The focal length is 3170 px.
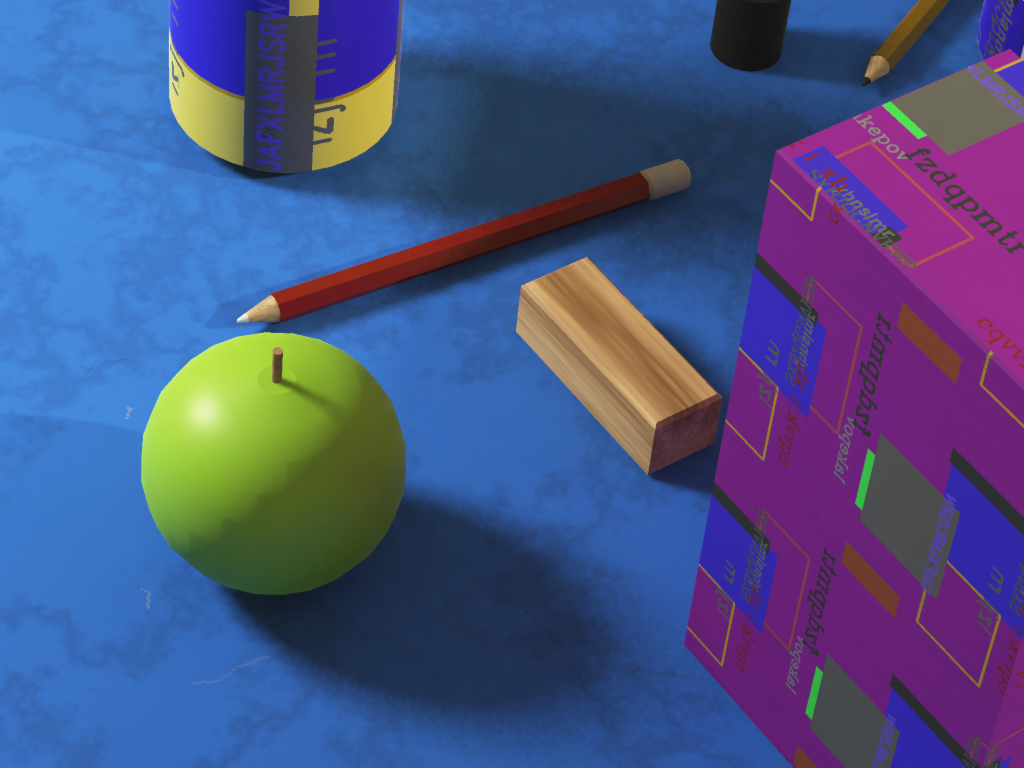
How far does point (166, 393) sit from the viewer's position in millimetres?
780

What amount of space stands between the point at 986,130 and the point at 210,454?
0.670 ft

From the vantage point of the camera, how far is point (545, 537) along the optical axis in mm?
821

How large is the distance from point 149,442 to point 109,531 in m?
0.04

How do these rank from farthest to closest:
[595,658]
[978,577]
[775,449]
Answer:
1. [595,658]
2. [775,449]
3. [978,577]

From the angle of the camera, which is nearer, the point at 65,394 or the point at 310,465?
the point at 310,465

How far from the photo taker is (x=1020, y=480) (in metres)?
0.65

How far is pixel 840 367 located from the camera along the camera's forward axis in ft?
2.25

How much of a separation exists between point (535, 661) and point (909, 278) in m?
0.18

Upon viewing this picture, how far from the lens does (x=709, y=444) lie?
845 millimetres

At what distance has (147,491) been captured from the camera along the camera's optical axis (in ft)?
2.56

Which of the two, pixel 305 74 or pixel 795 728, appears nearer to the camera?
pixel 795 728

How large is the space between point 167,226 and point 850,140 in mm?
270

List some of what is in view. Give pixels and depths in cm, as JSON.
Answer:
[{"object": "pencil", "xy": [470, 243], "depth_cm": 88.2}, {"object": "block", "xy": [618, 365], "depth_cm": 83.7}]

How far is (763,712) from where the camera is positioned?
2.550ft

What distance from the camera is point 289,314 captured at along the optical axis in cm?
86.2

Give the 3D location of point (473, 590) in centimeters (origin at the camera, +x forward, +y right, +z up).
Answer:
(80.7, -1.0, -5.3)

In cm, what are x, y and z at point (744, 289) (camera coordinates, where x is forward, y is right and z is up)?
(88.9, 6.5, 2.7)
